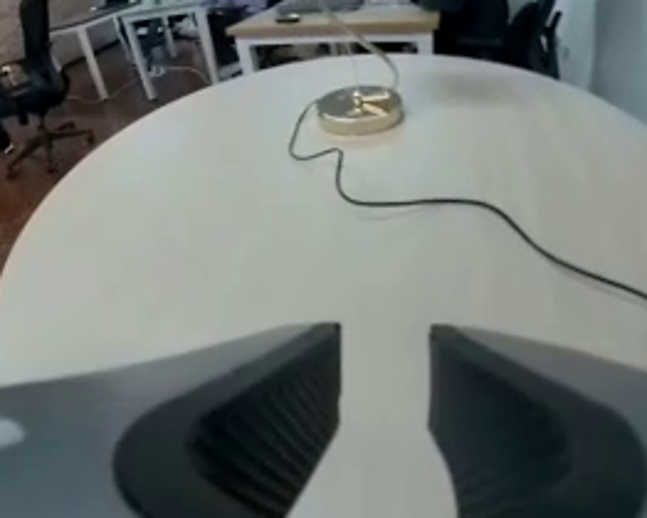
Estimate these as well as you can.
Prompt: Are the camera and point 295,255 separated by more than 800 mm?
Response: no

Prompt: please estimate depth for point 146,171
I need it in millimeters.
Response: 556 mm

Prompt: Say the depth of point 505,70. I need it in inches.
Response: 26 in

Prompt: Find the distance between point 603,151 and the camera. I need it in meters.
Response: 0.42 m

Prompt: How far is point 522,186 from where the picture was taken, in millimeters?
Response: 404 mm

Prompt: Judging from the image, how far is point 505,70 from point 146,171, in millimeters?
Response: 728 mm

